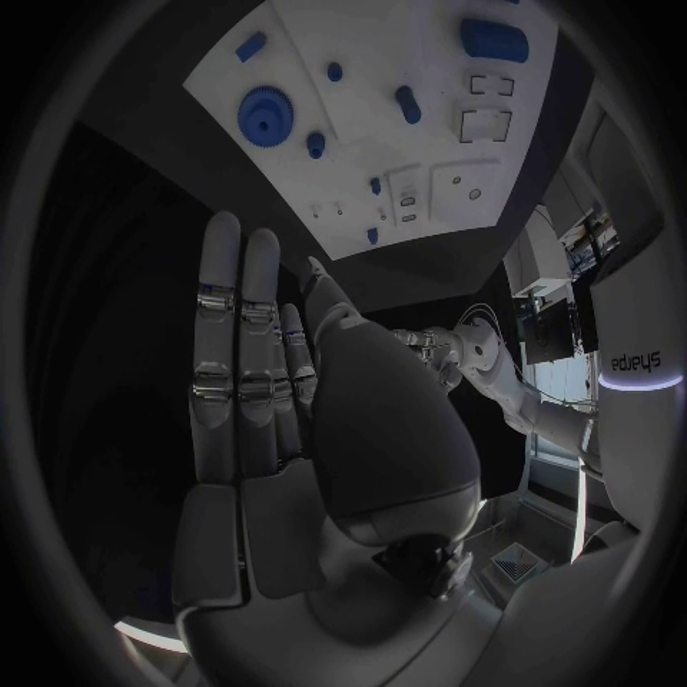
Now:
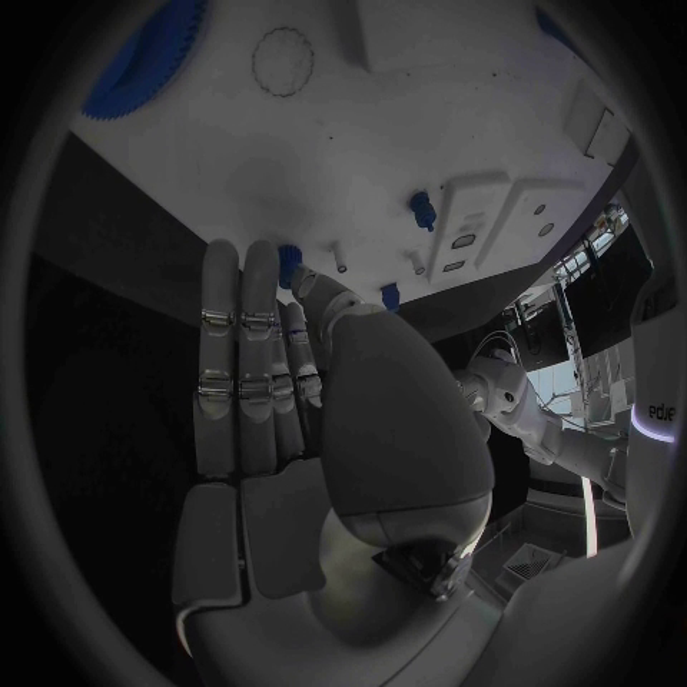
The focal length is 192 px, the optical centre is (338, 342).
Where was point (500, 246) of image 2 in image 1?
[440, 206]
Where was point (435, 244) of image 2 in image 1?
[391, 204]
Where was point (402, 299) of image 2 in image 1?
[383, 242]
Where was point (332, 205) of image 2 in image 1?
[334, 184]
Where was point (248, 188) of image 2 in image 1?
[301, 176]
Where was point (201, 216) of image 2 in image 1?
[280, 184]
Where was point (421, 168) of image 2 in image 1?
[370, 168]
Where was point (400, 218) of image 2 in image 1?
[366, 190]
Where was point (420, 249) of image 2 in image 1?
[383, 206]
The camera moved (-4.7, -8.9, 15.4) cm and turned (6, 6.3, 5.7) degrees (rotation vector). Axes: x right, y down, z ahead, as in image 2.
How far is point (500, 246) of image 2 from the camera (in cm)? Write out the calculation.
In image 1: (440, 206)
Lens distortion: too large to triangulate
Estimated depth ≈ 15.2 cm
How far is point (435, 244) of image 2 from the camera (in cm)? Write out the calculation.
In image 1: (391, 204)
Lens distortion: too large to triangulate
Estimated depth ≈ 14.6 cm
